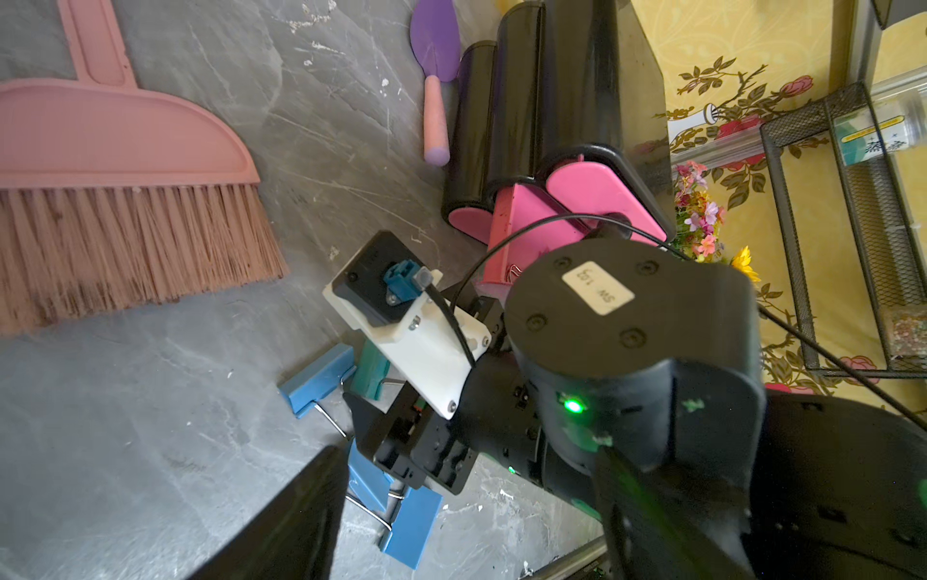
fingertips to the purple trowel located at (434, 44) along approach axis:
376 mm
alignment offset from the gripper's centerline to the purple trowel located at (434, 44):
35 mm to the left, then 147 mm up
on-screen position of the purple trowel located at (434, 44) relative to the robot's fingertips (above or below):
above
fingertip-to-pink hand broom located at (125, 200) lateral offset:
184 mm to the left
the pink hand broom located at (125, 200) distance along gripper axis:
112 mm
